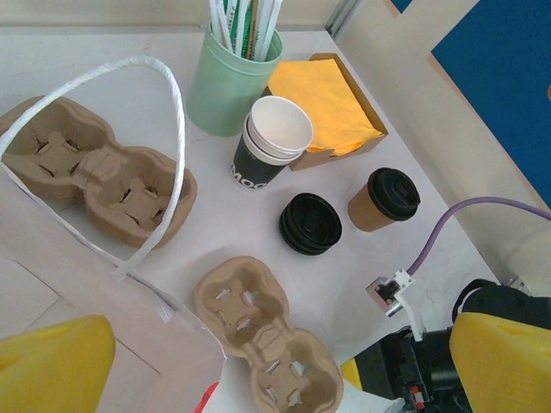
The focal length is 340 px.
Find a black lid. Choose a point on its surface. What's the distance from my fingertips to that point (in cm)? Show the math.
Where the fingertips would meet: at (281, 331), depth ≈ 9.4 cm
Black lid: at (393, 193), depth ≈ 49.6 cm
Forward = object depth - fingertip depth = 49.6 - 9.4 = 40.2 cm
Right of the fingertips ≈ 17.0 cm
Down from the fingertips ≈ -5.4 cm
Distance = sqrt(forward^2 + right^2 + down^2) = sqrt(40.2^2 + 17.0^2 + (-5.4)^2) = 44.0 cm
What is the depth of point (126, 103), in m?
0.506
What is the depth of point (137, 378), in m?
0.361
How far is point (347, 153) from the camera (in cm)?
61.6
